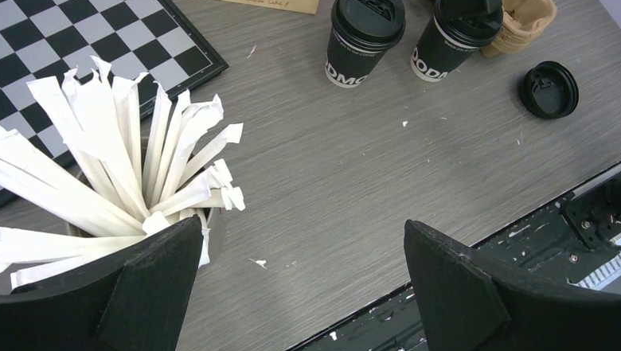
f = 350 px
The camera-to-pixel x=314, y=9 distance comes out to 52 centimeters.
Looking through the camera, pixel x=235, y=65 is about 48 centimeters away.
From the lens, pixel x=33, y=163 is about 20 centimeters away.
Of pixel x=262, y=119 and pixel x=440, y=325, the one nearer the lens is pixel x=440, y=325.
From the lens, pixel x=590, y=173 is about 53 centimeters away.
